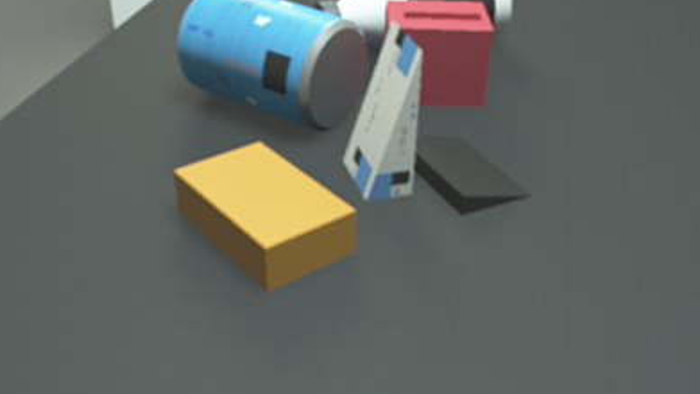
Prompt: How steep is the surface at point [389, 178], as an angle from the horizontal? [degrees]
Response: 90°.

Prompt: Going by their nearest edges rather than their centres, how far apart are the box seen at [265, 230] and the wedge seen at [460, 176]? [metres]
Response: 0.072m.

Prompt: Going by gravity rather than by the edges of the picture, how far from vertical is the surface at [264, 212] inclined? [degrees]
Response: 90°.

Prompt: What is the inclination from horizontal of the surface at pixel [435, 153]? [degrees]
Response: 14°.

